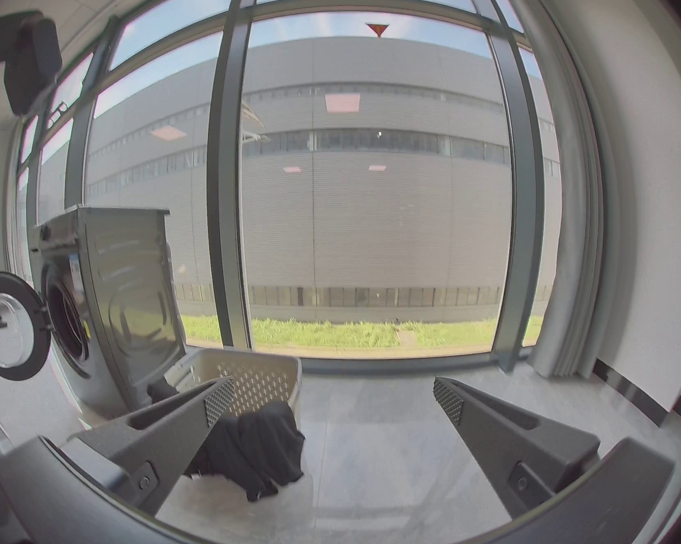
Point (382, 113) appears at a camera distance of 84.8 centimetres.
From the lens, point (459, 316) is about 106.8 centimetres away.
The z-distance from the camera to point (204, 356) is 61.5 centimetres.
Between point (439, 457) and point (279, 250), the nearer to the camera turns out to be point (439, 457).
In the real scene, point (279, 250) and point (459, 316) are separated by 100.0 centimetres, point to point.
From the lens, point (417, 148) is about 88.9 centimetres away.
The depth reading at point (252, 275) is 102.7 centimetres.
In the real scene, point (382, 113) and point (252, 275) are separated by 101.2 centimetres, point to point.
